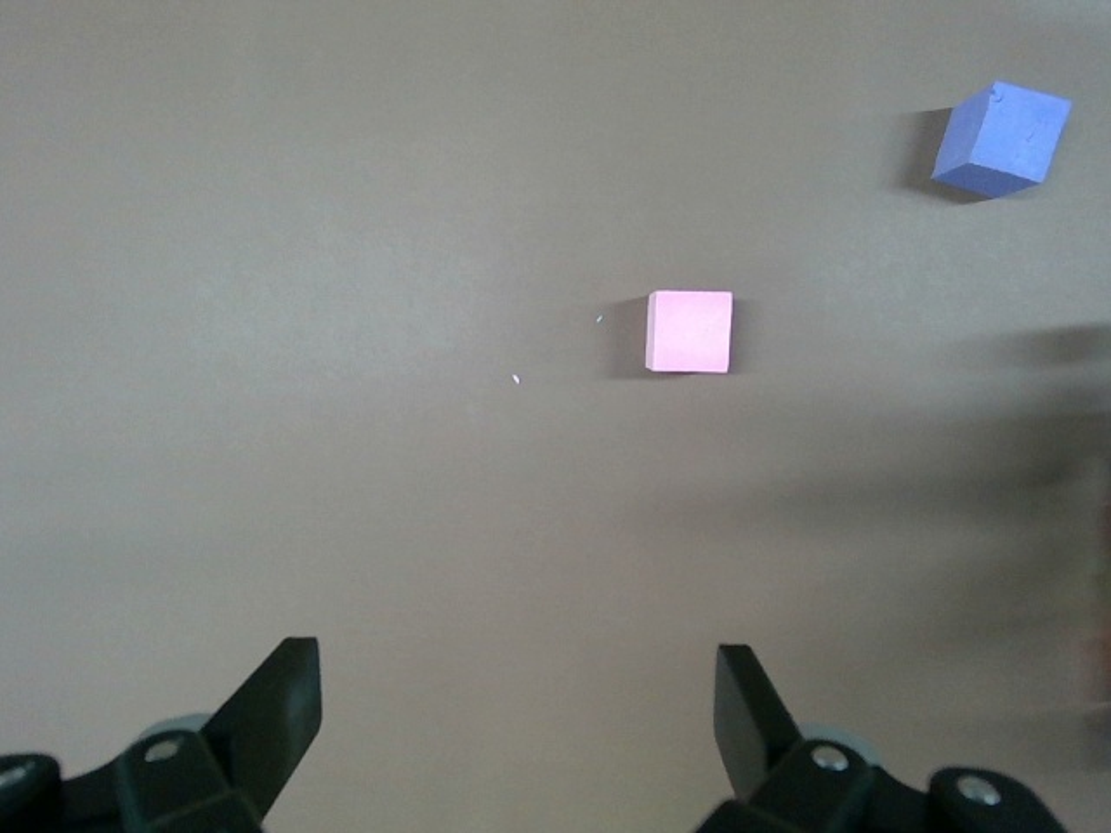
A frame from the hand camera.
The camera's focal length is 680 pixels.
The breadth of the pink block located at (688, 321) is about 6 cm.
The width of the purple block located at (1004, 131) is 8 cm.
